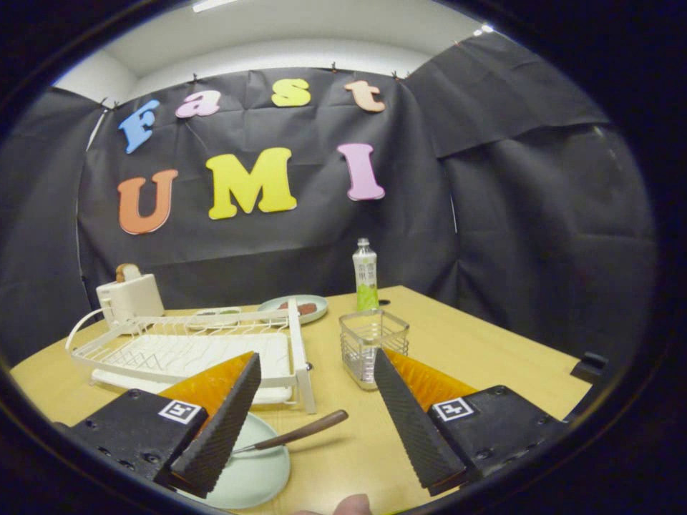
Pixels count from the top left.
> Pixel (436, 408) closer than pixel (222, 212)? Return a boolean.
True
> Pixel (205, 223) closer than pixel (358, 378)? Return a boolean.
False
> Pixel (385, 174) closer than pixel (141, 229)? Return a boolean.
False
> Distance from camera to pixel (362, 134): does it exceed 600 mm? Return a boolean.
True
